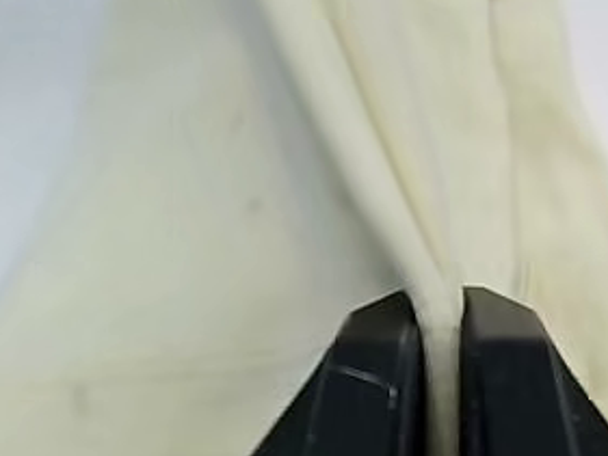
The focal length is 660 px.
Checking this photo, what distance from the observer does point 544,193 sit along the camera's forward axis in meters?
0.161

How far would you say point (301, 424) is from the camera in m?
0.066

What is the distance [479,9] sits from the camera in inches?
7.37

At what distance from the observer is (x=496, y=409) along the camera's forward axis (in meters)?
0.064

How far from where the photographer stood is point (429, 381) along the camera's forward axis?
0.260 feet

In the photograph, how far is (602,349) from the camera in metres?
0.136

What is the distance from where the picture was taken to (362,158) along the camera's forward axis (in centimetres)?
9.8

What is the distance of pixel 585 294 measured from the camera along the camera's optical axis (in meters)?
0.144

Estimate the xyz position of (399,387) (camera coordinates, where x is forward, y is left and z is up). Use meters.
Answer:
(0.068, -0.010, -0.017)

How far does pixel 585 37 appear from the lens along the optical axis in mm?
190
